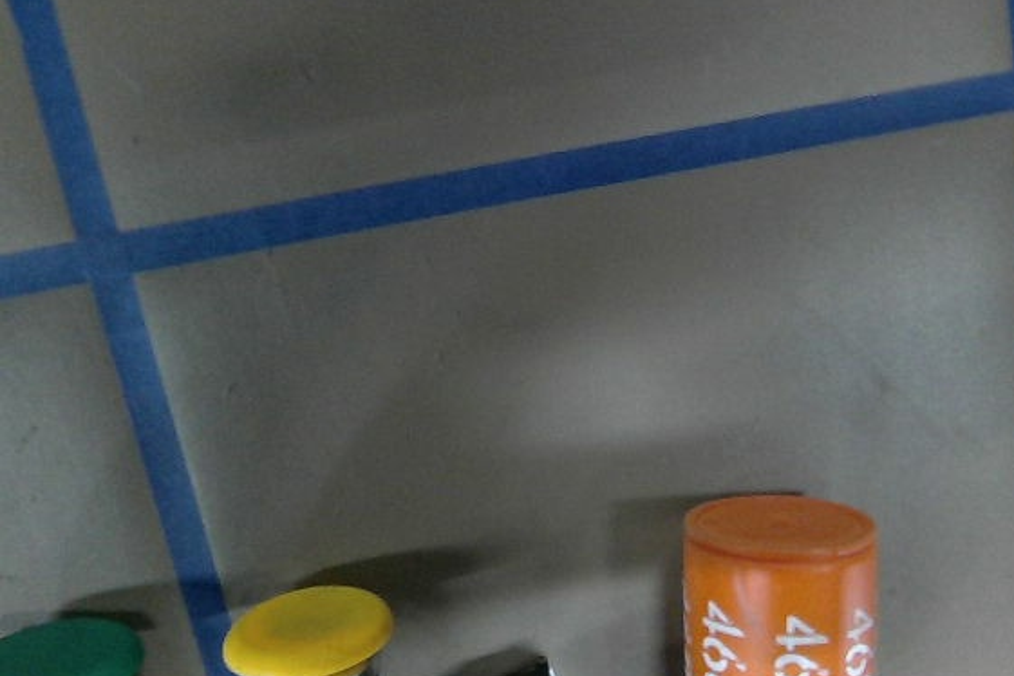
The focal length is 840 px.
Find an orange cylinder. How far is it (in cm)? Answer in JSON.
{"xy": [779, 655], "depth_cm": 18.8}
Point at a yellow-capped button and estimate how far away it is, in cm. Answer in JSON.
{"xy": [309, 640], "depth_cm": 19.2}
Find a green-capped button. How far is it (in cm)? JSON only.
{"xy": [64, 666], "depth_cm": 19.2}
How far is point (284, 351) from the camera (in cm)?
20.8
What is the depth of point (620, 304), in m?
0.214
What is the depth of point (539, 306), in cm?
21.2
